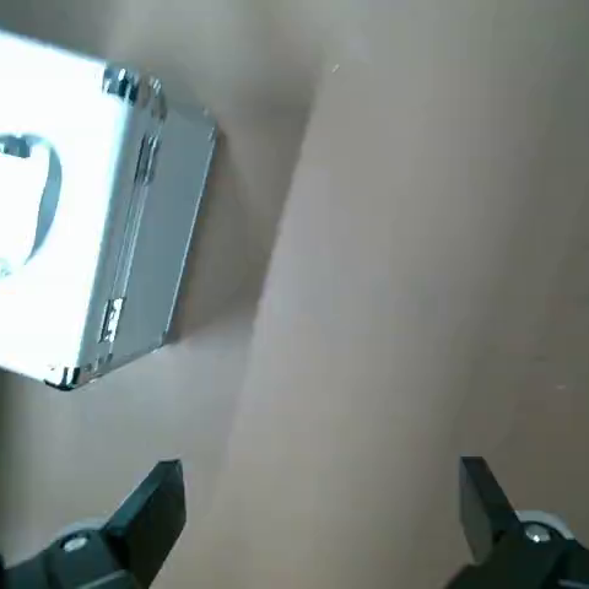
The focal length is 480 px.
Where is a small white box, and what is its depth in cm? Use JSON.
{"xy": [84, 168], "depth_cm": 33.7}
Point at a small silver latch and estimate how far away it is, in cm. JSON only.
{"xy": [113, 306], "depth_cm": 38.5}
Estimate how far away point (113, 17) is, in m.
0.480
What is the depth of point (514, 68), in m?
0.441
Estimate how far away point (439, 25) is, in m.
0.445
